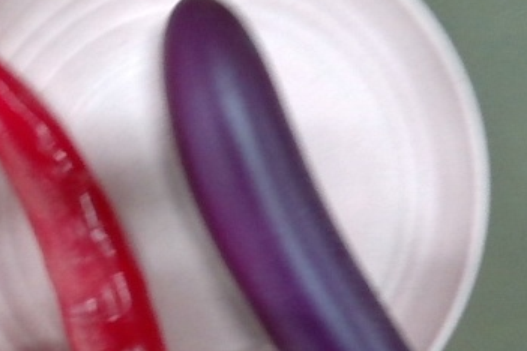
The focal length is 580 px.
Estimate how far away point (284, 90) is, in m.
0.210
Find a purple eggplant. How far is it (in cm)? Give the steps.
Position in the image: (287, 257)
Opposite edges: (250, 301), (346, 248)
Span in pixels = sqrt((346 - 250)^2 + (301 - 248)^2) = 110 px
True span: about 3.4 cm
Depth = focal length * true span / span in pixels = 580 * 3.4 / 110 = 17.9 cm
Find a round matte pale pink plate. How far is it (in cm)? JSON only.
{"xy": [367, 69], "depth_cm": 21.0}
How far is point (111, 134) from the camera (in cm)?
20.3
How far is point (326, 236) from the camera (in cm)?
17.9
